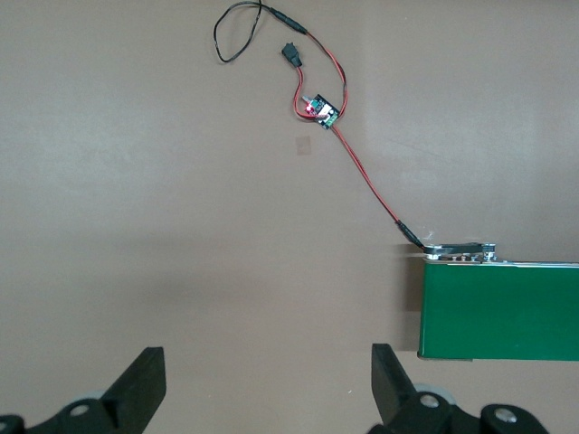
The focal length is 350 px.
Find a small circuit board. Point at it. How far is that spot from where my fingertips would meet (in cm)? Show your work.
Where the fingertips would meet: at (270, 353), depth ≈ 16.4 cm
Small circuit board: at (318, 108), depth ≈ 56.2 cm
Ahead = object depth - fingertip depth = 56.2 - 16.4 = 39.8 cm
Right of the fingertips ≈ 5.3 cm
Down from the fingertips ≈ -24.3 cm
Total distance = √(ahead² + right² + down²) = √(39.8² + 5.3² + (-24.3)²) = 46.9 cm
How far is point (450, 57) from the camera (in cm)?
55.9
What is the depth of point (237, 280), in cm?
60.3
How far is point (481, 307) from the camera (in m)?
0.530
